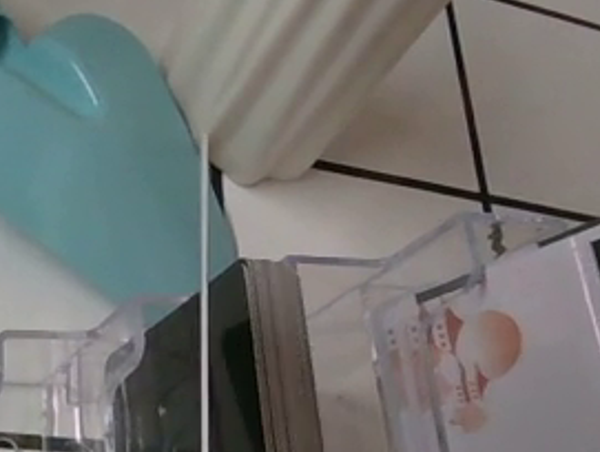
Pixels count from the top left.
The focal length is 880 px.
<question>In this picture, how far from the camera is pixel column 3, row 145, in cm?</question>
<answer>Along the camera's viewing axis, pixel column 3, row 145 is 21.3 cm out.</answer>
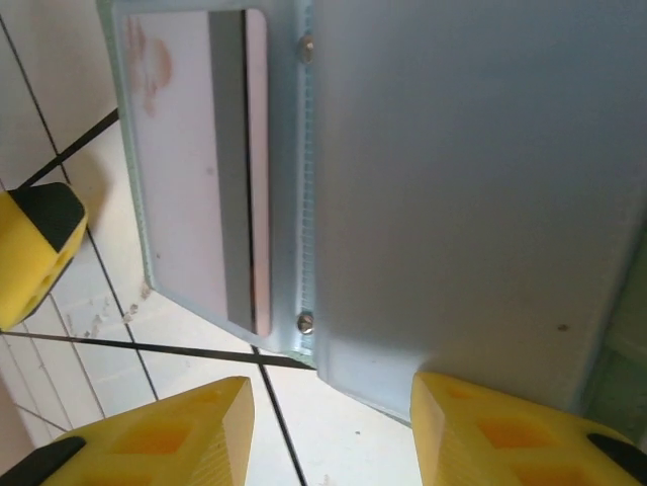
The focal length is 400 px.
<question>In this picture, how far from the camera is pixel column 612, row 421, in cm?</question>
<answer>Along the camera's viewing axis, pixel column 612, row 421 is 7.2 cm out.</answer>
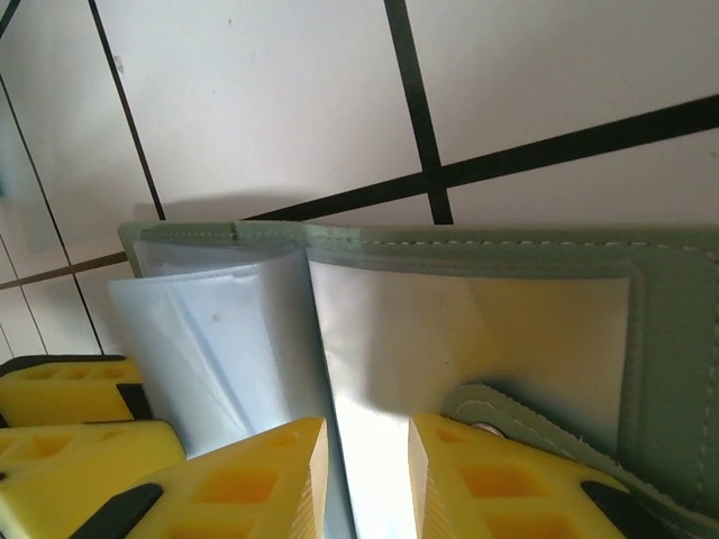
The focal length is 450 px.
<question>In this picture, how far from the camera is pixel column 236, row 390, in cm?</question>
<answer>Along the camera's viewing axis, pixel column 236, row 390 is 11.8 cm out.</answer>
